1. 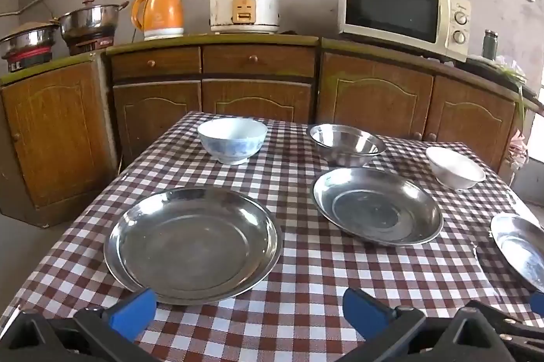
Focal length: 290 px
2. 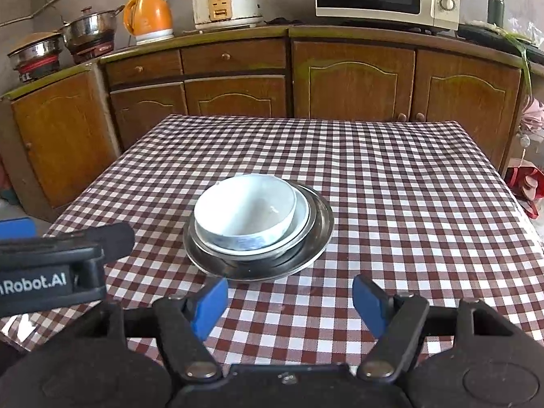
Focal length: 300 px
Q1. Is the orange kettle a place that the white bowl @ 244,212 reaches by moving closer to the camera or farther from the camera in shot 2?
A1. Farther

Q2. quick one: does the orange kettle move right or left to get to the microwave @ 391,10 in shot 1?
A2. Right

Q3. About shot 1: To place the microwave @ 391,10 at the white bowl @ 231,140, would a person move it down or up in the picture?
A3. Down

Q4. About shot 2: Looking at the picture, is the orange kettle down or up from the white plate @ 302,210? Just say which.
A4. Up

